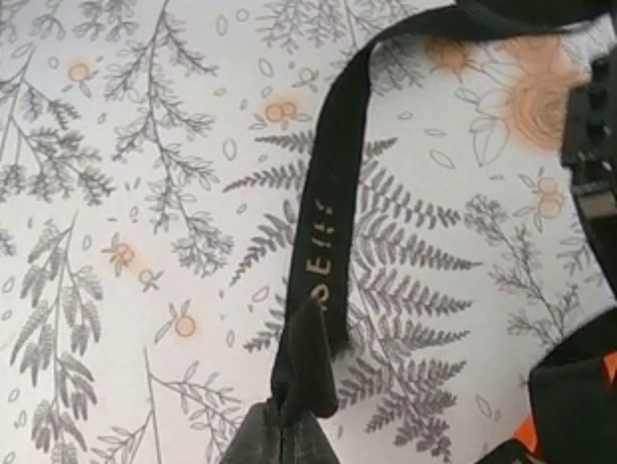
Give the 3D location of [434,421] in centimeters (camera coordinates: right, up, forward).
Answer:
(4.9, -7.3, 29.7)

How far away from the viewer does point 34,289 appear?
1.061 ft

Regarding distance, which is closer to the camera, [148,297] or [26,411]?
[26,411]

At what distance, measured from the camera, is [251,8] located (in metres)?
0.384

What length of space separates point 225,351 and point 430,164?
0.120 m

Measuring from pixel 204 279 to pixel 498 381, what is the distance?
12.6cm

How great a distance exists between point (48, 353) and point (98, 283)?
0.035 meters

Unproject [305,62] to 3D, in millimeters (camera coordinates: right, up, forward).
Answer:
(-2, 76, 370)

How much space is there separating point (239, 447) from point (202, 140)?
250mm

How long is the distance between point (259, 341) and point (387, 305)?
54 mm

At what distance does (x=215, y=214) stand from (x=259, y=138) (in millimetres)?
41

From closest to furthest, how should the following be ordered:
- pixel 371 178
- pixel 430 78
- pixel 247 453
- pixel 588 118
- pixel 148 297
1. pixel 247 453
2. pixel 588 118
3. pixel 148 297
4. pixel 371 178
5. pixel 430 78

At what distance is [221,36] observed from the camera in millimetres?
377

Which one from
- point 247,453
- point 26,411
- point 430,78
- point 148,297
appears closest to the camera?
point 247,453

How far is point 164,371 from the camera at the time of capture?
0.307 metres

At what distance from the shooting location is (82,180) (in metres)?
0.345

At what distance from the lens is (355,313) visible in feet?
1.039

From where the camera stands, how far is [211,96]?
1.191 ft

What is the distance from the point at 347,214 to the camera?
335mm

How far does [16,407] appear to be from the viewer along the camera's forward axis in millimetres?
301

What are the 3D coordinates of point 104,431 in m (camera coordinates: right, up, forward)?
(-0.080, -0.078, 0.297)

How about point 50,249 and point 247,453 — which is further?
point 50,249

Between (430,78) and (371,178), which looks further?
(430,78)
